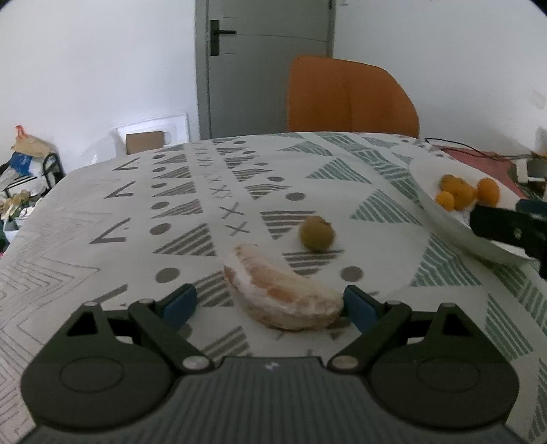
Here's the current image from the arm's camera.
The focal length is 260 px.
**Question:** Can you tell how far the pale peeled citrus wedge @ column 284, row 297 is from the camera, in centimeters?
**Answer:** 13.9 cm.

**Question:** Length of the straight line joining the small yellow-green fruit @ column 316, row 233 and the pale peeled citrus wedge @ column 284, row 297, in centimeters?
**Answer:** 6.3 cm.

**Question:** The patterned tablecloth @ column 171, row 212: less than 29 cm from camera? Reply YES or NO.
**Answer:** YES.

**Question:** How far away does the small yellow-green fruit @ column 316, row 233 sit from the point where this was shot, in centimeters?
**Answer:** 18.4 cm.

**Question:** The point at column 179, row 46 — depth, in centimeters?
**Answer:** 109.7 cm.

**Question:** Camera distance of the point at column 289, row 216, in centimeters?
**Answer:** 21.8 cm.

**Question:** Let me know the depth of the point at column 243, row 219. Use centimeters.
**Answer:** 21.2 cm.

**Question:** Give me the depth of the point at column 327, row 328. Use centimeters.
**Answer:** 14.0 cm.

